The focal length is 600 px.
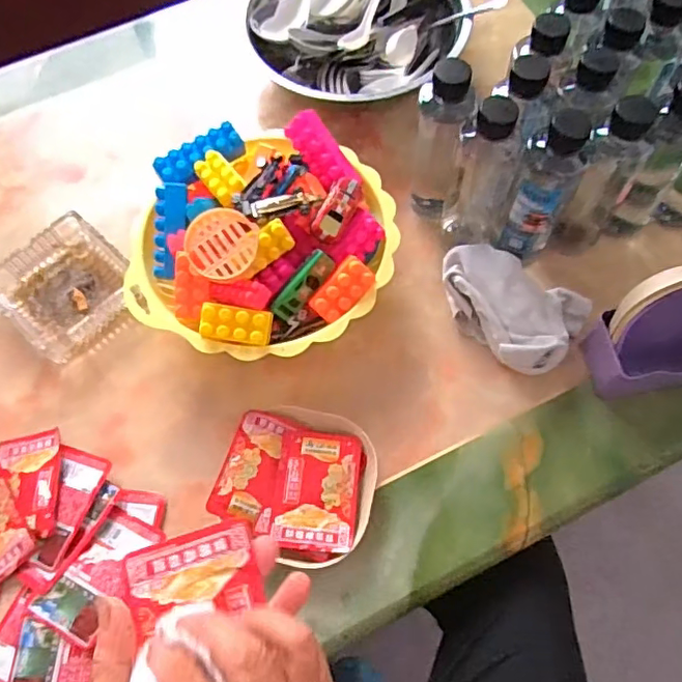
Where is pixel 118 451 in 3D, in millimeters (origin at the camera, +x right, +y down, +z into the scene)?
(-204, 101, 547)

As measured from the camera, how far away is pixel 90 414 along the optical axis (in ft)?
1.86

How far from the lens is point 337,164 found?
57.3 cm

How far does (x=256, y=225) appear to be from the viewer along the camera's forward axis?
52.0cm

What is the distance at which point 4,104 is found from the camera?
2.418ft

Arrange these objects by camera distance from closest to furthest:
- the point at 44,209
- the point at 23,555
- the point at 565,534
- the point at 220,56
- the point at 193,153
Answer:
the point at 23,555
the point at 193,153
the point at 44,209
the point at 220,56
the point at 565,534

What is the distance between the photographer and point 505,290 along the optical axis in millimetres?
557

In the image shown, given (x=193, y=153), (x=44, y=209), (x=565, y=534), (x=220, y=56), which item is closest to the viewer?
(x=193, y=153)

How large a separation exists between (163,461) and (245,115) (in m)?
0.46

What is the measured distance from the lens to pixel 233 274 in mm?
504

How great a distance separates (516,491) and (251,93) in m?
0.58

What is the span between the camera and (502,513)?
513mm

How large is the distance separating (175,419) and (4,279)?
0.765 feet

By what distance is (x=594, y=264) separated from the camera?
24.08 inches

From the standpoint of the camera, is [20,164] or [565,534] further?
[565,534]

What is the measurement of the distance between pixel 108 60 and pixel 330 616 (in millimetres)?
701

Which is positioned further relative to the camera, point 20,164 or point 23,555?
point 20,164

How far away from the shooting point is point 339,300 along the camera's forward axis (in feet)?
1.72

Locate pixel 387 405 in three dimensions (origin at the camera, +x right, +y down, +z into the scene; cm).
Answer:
(4.3, 6.0, 55.2)

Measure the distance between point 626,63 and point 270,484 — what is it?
0.48 metres

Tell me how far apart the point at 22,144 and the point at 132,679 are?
644 mm

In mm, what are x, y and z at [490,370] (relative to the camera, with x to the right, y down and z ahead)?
(142, 28, 566)

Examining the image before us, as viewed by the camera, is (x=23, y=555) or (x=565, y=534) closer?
(x=23, y=555)
